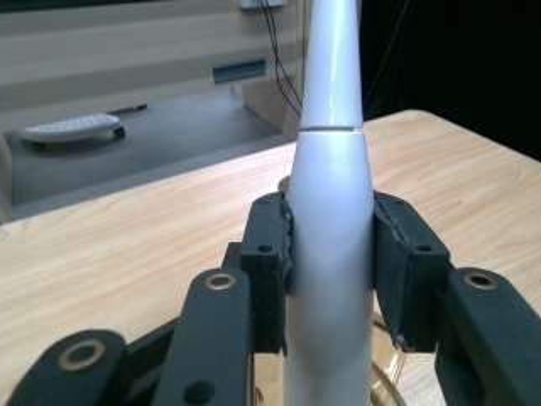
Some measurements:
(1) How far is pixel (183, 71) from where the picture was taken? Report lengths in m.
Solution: It's 1.305 m away.
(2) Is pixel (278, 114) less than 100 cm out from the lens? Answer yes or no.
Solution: no
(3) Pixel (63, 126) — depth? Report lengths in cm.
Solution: Estimated at 161.9 cm.
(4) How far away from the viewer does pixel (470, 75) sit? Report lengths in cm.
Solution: Around 114.9 cm.
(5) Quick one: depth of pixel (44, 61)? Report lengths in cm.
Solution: 109.9 cm, roughly.
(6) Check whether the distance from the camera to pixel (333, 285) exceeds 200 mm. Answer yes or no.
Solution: no
